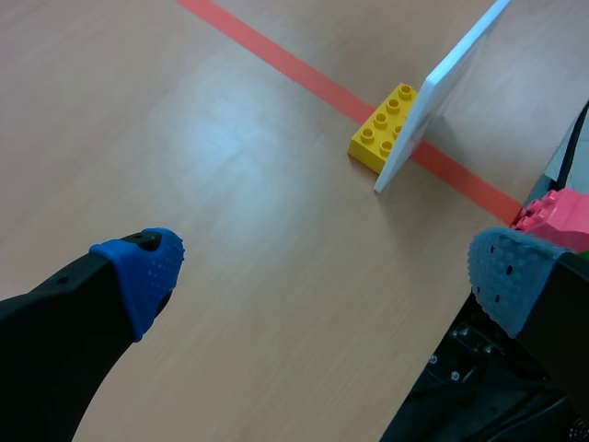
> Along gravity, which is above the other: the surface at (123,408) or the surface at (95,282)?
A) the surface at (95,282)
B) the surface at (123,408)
A
